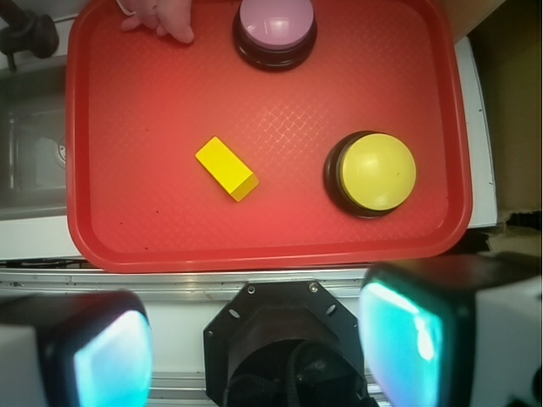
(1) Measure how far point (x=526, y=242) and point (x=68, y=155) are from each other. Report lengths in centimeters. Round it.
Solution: roughly 50 cm
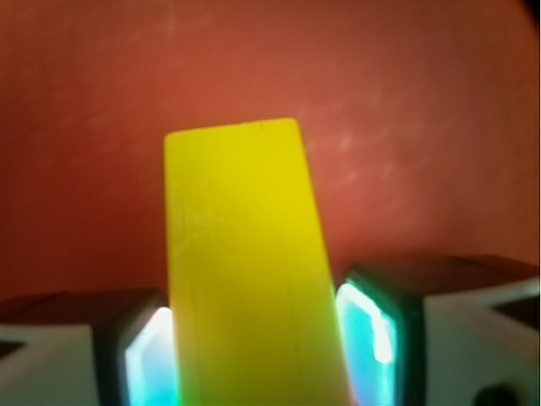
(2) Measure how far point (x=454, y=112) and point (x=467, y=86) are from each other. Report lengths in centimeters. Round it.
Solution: roughly 1 cm
